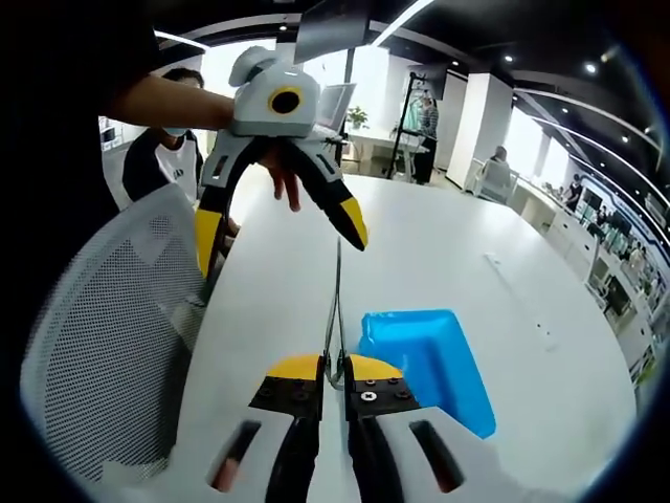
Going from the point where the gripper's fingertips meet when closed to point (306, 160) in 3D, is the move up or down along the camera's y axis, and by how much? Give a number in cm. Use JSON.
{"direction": "up", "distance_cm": 15.3}

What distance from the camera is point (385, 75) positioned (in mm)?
2948

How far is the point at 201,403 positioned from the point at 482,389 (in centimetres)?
29.4

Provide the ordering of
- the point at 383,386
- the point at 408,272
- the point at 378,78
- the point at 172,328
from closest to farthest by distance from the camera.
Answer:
the point at 383,386 → the point at 172,328 → the point at 408,272 → the point at 378,78

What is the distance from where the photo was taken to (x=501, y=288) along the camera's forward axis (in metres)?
0.373

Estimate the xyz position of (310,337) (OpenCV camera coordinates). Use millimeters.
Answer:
(-32, 99, 258)

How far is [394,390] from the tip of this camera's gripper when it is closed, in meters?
0.057

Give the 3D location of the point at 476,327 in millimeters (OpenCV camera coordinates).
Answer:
(226, 113, 291)

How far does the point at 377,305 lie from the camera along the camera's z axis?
0.314 meters

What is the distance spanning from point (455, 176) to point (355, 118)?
2374 millimetres

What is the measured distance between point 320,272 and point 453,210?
1.856ft

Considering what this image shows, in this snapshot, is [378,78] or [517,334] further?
[378,78]

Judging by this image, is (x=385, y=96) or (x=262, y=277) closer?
(x=262, y=277)

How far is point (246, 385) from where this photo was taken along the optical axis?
19.6 cm

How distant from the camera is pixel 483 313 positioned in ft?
1.035

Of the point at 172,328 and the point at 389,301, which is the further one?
the point at 389,301

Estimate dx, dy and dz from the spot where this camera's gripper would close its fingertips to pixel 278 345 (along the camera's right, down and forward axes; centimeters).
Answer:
(-7.2, 4.3, 11.8)

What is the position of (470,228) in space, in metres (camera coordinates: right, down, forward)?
(0.403, -0.084, 0.575)

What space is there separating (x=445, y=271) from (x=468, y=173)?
408.6 centimetres

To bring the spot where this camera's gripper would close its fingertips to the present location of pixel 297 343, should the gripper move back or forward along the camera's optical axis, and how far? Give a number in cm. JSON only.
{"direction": "forward", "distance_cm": 12.4}

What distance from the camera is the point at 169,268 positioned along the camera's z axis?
0.236 meters

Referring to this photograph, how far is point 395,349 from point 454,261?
0.892ft

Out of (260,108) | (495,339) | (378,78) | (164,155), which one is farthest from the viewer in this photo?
(378,78)

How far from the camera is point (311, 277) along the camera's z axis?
0.343 m

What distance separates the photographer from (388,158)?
2.592 meters

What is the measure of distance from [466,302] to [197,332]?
43.3 centimetres

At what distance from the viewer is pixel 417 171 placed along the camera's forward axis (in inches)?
89.99
